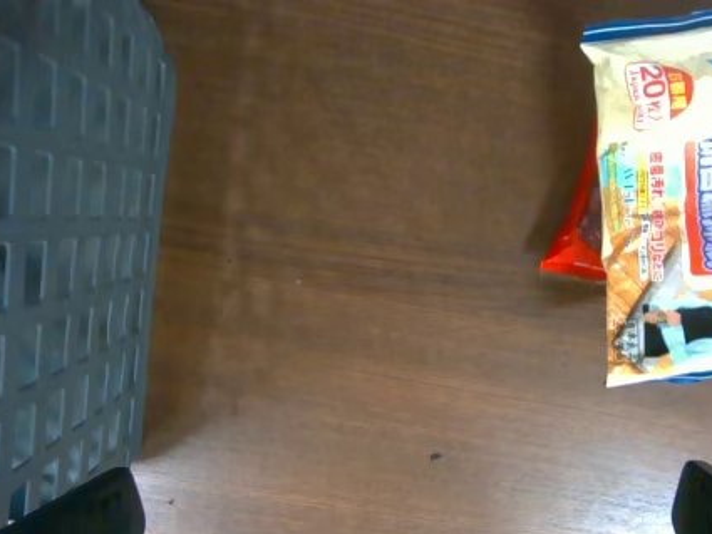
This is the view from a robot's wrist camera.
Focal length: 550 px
(1) Which way, up or down in the wrist camera picture, should the jaws move so they point straight at the snack bag near (702, 76)?
Solution: Looks like up.
(2) My fingers vs the snack bag near (702, 76): how far apart, left to right? No need to be exact.
Solution: Looks like 6 inches to the right.
(3) Along the gripper's pointing direction, how far is the fingertip plane from the snack bag near (702, 76)? No need to be exact.
Solution: Roughly 10 inches ahead of the tips.
